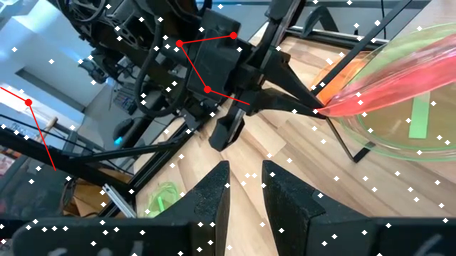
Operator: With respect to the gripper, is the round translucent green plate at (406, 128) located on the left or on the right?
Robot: Right.
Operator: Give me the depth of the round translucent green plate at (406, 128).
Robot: Roughly 212 millimeters.
